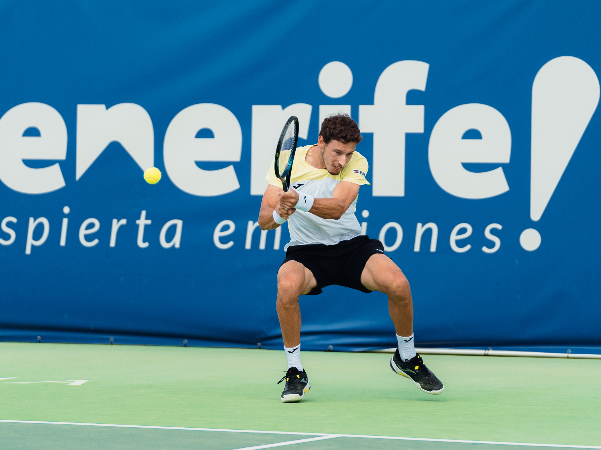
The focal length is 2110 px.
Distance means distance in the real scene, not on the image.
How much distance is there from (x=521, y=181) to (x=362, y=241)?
4.17 m

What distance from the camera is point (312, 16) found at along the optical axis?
45.8 ft

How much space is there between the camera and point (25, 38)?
48.4 ft

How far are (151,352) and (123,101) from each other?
188cm

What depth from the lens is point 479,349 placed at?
13465 mm

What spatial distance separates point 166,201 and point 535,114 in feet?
8.53

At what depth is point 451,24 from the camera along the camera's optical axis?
44.7ft

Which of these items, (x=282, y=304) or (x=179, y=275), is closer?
(x=282, y=304)

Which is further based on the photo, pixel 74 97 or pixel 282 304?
pixel 74 97

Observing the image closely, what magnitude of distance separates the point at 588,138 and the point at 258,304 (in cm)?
243

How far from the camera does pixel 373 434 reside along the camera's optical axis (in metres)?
7.00

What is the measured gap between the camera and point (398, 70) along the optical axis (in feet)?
45.0

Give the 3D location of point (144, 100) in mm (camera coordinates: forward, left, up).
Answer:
(14311, 1055, 843)

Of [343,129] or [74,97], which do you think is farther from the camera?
[74,97]

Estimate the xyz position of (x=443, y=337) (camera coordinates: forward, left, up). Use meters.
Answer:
(13.52, -0.91, -0.72)

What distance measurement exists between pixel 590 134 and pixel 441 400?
467 centimetres

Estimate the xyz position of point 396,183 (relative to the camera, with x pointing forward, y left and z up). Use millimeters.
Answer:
(13689, -623, 272)

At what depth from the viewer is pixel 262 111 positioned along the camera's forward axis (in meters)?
14.0

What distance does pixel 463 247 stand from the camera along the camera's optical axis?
1349 cm

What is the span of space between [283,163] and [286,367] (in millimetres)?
2306

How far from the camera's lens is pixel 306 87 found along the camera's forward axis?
1392 cm
